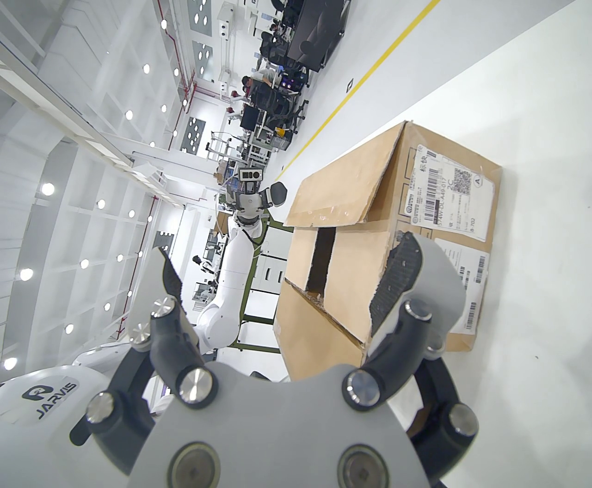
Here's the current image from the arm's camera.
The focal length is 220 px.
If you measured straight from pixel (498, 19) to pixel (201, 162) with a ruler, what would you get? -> 594.1 cm
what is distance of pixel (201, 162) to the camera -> Pixel (201, 162) sits about 575.2 cm away.
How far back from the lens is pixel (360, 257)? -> Looks like 25.4 cm.
